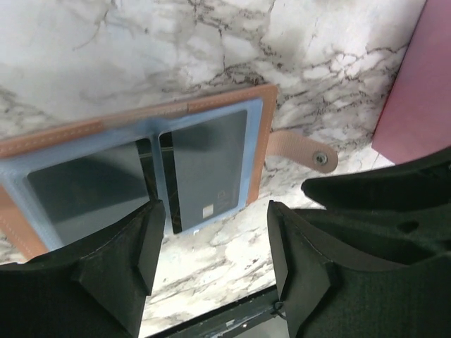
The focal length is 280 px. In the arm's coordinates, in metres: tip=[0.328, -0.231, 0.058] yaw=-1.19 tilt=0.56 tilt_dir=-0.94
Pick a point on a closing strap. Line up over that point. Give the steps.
Closing strap: at (292, 146)
Spot straight below the gripper: (192, 177)
Gap right in the picture ≈ 0.075 m
Gap up in the picture ≈ -0.003 m
Picture right, in the arm's axes = (cos(yaw), sin(yaw)) = (cos(-1.19), sin(-1.19)) = (0.372, -0.928)
Picture up, in the arm's axes = (-sin(yaw), cos(yaw)) = (0.928, 0.372)
Move = gap right · picture right + gap up · picture up = 0.075 · (0.372, -0.928) + (-0.003) · (0.928, 0.372) = (0.025, -0.071) m
New position = tip + move = (0.328, -0.231) + (0.025, -0.071) = (0.353, -0.302) m
Distance to move = √(0.025² + (-0.071)²) = 0.075 m
Lined up before moving (within 0.02 m)? 0.075 ≥ 0.02, so no
